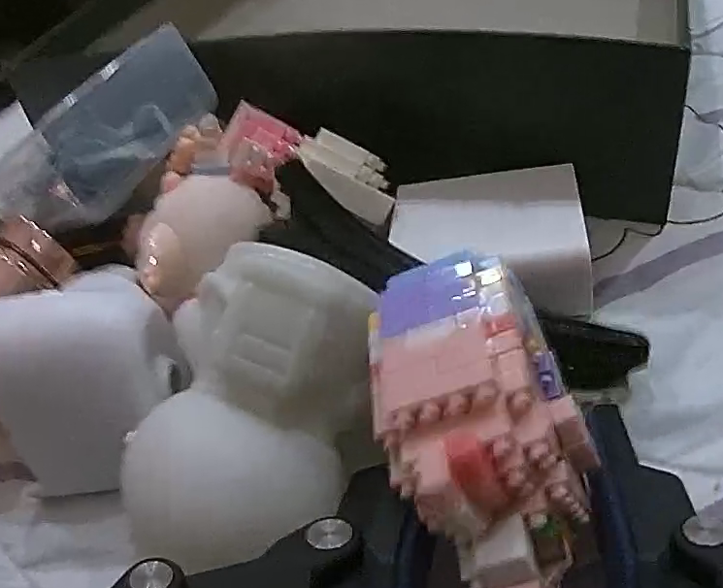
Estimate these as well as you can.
Which is closer to where the photo was taken from, the black box at (445, 93) or the surface at (391, 160)?
Answer:
The black box at (445, 93)
Which is closer to where the photo was taken from, the surface at (428, 62) or the surface at (684, 129)?
Answer:
The surface at (428, 62)
Which is closer to where the photo was taken from, the surface at (165, 533) or the surface at (410, 99)?
Answer:
The surface at (165, 533)
Estimate the distance between the camera and the surface at (85, 432). (in mm)
Answer:
125 mm
Say whether the surface at (106, 566) is located less than 200 mm from the camera that shot this. Write 1 for yes and 0 for no.
Answer:
1
What is the distance between the surface at (106, 566) and the black box at (445, 93), measured point to point? (in mm)
Answer:
150 mm
